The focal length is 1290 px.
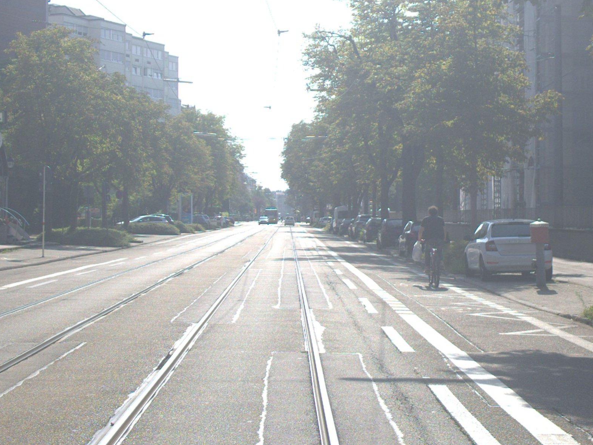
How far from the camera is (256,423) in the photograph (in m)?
9.32

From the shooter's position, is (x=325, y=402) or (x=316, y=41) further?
(x=316, y=41)

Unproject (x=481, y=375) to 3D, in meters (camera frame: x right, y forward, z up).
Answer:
(1.77, 12.33, -1.45)

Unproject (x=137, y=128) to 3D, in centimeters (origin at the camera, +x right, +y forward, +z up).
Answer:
(-787, 6381, 465)

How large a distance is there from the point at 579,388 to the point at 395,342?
144 inches

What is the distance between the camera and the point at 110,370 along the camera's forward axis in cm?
1227

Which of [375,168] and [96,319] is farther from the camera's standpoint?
[375,168]

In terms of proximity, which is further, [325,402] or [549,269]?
[549,269]

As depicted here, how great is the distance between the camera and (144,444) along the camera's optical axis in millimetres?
8570

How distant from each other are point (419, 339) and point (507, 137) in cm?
2910

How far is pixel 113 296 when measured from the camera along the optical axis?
2271 cm

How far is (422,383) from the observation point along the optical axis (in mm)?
11595

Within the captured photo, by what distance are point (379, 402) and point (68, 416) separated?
2579 mm

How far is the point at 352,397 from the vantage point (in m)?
10.7

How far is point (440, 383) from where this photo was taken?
1162cm

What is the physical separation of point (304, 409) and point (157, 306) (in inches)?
434

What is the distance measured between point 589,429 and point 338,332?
284 inches

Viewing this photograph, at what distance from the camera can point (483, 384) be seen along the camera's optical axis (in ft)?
38.0

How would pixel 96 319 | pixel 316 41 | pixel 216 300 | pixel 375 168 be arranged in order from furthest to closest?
1. pixel 375 168
2. pixel 316 41
3. pixel 216 300
4. pixel 96 319

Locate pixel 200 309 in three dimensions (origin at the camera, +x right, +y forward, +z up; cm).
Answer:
(-149, 1989, -133)

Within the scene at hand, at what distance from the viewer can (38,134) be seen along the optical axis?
200 ft

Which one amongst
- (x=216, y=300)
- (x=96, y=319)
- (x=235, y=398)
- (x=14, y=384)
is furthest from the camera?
(x=216, y=300)

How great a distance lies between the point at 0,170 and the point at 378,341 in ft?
130
